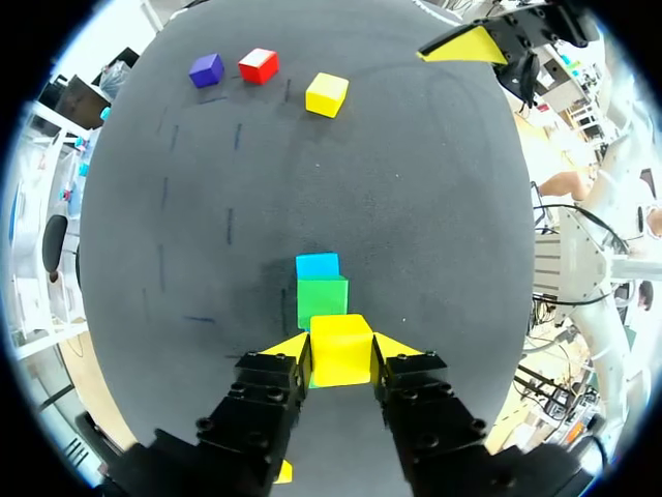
Question: Please give distance of the held yellow cube located at (341, 341) from the surface at (284, 176). I need it in mm. Roughly is fine.
Answer: 145mm.

Question: 230mm: is the held yellow cube located at (341, 341) farther than that from the camera? True or false?
Answer: False.

Question: For this image, determine the depth of the surface at (506, 281). I need it in mm. Roughly is fine.
Answer: 212mm.

